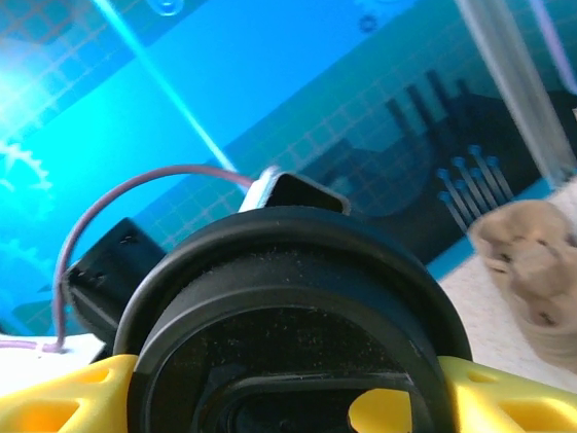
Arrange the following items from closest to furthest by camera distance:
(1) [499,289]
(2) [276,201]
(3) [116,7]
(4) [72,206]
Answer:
(2) [276,201], (1) [499,289], (3) [116,7], (4) [72,206]

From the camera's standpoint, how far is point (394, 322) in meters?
0.073

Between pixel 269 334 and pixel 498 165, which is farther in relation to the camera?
pixel 498 165

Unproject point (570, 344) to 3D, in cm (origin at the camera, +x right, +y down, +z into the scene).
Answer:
(27.4, 12.4, 38.9)

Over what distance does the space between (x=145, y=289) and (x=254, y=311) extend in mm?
30

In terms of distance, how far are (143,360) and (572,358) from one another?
0.462 metres

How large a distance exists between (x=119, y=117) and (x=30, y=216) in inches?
8.63

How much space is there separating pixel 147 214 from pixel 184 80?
22.7 centimetres

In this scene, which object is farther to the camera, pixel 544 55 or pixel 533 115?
pixel 533 115

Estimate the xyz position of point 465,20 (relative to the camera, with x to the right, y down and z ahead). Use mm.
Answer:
(304, -337, 703)

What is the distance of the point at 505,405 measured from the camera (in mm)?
67

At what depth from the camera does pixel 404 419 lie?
0.255ft

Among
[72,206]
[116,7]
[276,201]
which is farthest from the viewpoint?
[72,206]

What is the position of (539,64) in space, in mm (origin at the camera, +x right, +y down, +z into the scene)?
(421, -255, 685)

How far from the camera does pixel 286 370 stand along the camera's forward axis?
77 mm

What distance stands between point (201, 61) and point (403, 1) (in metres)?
0.350

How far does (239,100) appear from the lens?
0.664 m

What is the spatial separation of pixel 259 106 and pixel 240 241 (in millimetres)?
616

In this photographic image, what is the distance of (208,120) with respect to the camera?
2.170 ft

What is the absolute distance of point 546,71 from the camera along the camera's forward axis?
2.236 feet

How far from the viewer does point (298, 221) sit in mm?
85

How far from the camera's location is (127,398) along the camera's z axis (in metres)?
0.079
